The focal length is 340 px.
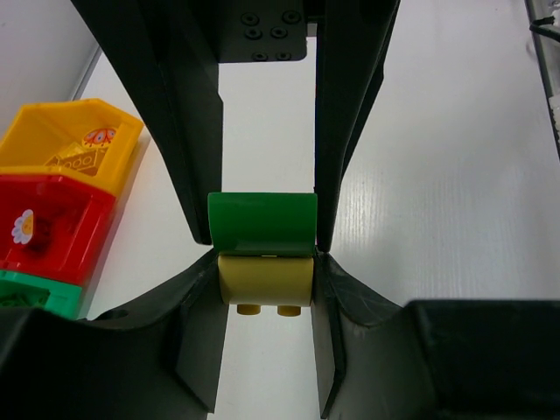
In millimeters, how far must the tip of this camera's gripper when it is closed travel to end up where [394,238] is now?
241

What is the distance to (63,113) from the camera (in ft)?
1.595

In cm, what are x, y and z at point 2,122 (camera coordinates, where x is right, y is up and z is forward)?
(-45.2, 14.9, 54.5)

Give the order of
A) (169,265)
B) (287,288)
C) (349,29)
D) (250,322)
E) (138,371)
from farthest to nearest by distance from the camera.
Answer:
(169,265) > (250,322) > (287,288) > (349,29) > (138,371)

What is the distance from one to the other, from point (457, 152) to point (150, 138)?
1.375 feet

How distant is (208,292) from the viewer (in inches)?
4.05

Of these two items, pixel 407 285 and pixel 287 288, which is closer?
pixel 287 288

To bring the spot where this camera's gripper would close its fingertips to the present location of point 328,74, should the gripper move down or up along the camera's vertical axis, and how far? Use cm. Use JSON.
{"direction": "up", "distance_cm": 5.3}

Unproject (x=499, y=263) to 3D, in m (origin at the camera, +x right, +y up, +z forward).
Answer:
(0.206, -0.047, 0.322)

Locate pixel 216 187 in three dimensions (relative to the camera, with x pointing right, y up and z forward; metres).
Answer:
(-0.025, 0.010, 0.131)

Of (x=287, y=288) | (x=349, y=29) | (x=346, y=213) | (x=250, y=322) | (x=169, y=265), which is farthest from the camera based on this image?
(x=169, y=265)

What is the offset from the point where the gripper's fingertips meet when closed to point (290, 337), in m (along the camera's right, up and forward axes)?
(0.014, -0.107, 0.192)

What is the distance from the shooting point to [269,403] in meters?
0.320

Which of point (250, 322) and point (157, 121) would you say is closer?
point (157, 121)

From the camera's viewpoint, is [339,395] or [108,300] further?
[108,300]

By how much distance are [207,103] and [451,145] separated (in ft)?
1.125

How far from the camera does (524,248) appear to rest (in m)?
0.321

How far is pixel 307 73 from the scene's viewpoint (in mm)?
488

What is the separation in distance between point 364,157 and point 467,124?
0.122 meters

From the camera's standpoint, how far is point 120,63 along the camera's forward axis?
9.0cm

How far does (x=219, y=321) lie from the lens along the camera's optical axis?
0.389 ft

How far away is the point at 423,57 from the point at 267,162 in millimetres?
249

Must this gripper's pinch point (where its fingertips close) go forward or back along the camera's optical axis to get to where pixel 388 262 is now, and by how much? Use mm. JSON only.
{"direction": "forward", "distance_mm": 199}

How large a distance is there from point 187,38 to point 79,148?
0.516 metres

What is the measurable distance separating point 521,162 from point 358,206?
0.175m

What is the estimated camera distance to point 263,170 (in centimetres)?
43.6

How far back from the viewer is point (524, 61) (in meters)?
0.406
